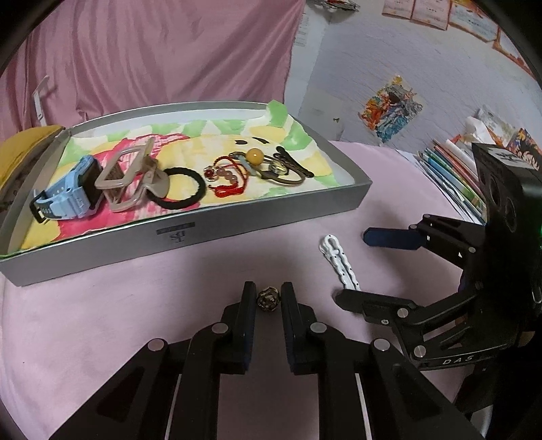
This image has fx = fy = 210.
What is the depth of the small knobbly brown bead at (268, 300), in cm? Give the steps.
True span ≈ 1.5 cm
Endpoints: (268, 287), (268, 311)
Span in the image = 311 - 287 = 24 px
Distance = focal length · true span / span in the image = 210 · 1.5 / 24 = 13.1 cm
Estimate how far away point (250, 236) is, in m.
0.16
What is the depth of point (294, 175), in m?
0.22
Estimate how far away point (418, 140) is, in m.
0.70
